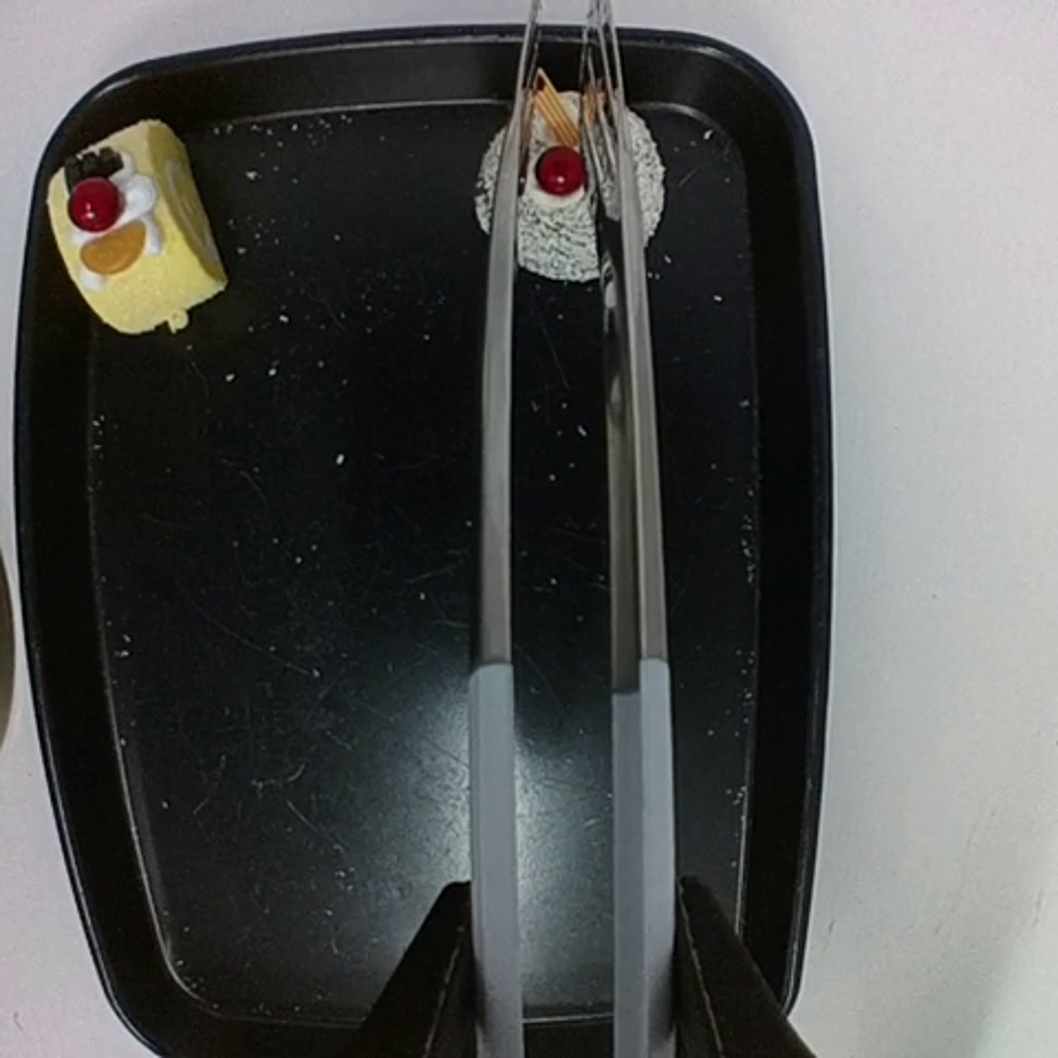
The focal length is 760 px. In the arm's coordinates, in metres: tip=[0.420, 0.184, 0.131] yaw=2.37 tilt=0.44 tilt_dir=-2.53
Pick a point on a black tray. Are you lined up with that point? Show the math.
Black tray: at (333, 662)
Spot straight below the gripper: (538, 689)
Error right in the picture: about -0.062 m
Error up in the picture: about 0.009 m
Picture right, in the arm's axes = (cos(yaw), sin(yaw)) = (cos(2.37), sin(2.37)) = (-0.717, 0.697)
Picture up, in the arm's axes = (-sin(yaw), cos(yaw)) = (-0.697, -0.717)
Move = error right * picture right + error up * picture up = -0.062 * (-0.717, 0.697) + 0.009 * (-0.697, -0.717) = (0.038, -0.050) m
Target = tip + move = (0.420, 0.184) + (0.038, -0.050) = (0.458, 0.134) m
Length of the move = sqrt(0.038^2 + (-0.050)^2) = 0.063 m
Lined up (within 0.02 m)? 0.063 >= 0.02, so no
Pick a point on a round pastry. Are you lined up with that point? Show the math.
Round pastry: at (569, 188)
Spot straight below the gripper: (538, 689)
Error right in the picture: about 0.009 m
Error up in the picture: about 0.143 m
Picture right, in the arm's axes = (cos(yaw), sin(yaw)) = (cos(2.37), sin(2.37)) = (-0.717, 0.697)
Picture up, in the arm's axes = (-sin(yaw), cos(yaw)) = (-0.697, -0.717)
Move = error right * picture right + error up * picture up = 0.009 * (-0.717, 0.697) + 0.143 * (-0.697, -0.717) = (-0.106, -0.096) m
Target = tip + move = (0.420, 0.184) + (-0.106, -0.096) = (0.314, 0.088) m
Length of the move = sqrt((-0.106)^2 + (-0.096)^2) = 0.143 m
Lined up (within 0.02 m)? 0.143 >= 0.02, so no
